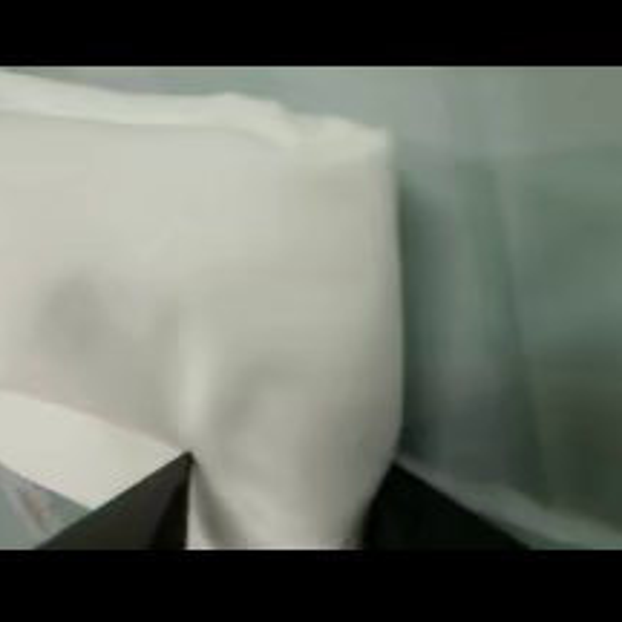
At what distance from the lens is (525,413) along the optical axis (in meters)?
0.13

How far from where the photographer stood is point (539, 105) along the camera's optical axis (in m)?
0.11

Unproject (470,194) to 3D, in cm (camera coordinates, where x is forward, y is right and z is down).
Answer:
(11.9, 2.8, -2.0)

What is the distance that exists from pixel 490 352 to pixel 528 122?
4.5 cm

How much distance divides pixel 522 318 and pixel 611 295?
17 mm

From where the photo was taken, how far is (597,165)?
0.338ft

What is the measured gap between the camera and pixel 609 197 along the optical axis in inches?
4.07

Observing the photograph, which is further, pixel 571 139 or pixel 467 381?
pixel 467 381

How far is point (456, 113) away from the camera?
0.12 meters

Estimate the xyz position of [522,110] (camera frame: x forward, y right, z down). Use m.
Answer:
(0.107, 0.033, -0.031)

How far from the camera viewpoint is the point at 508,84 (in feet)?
0.35

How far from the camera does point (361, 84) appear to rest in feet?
0.41

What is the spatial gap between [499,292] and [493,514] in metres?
0.06

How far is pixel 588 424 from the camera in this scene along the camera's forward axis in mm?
124

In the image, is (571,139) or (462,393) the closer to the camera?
(571,139)

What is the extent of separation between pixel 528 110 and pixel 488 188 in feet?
0.05

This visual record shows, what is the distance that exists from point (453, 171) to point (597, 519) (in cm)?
7.4

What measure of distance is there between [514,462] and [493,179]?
0.06 meters

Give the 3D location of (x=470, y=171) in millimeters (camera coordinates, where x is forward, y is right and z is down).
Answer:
(117, 27, -24)

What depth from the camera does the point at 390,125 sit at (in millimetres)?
126
